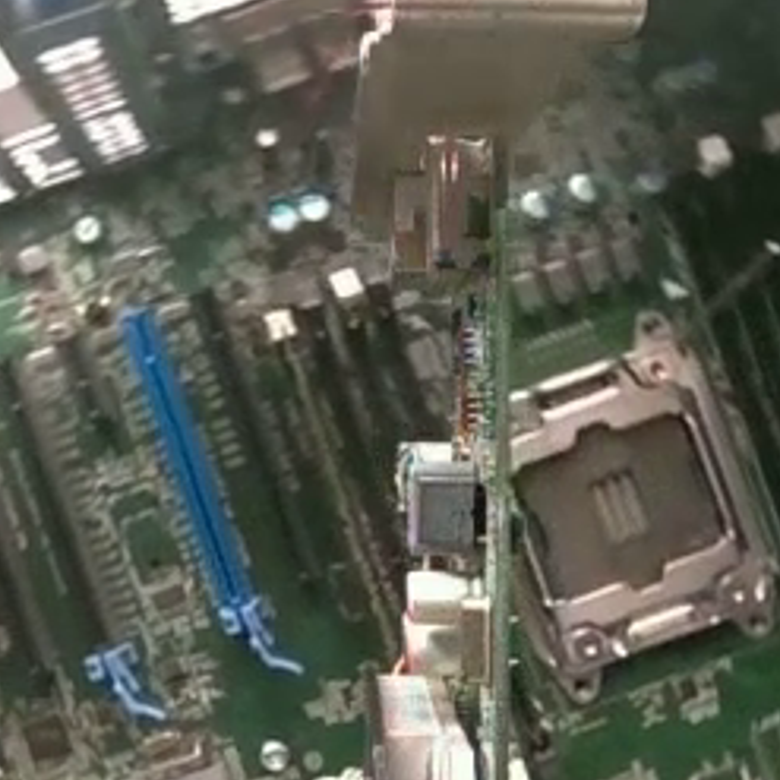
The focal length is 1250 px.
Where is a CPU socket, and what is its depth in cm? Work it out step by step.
Position in the image: (645, 547)
Edge pixels: (571, 375), (669, 638)
Size in pixels = √((669 - 571)² + (638 - 375)²) = 281 px
Actual size ≈ 8.3 cm
Depth = focal length · actual size / size in pixels = 1250 · 8.3 / 281 = 36.9 cm
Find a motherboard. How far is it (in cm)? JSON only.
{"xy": [93, 434], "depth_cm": 36.7}
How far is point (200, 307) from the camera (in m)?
0.359
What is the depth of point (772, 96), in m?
0.371
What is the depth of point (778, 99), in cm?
37.1
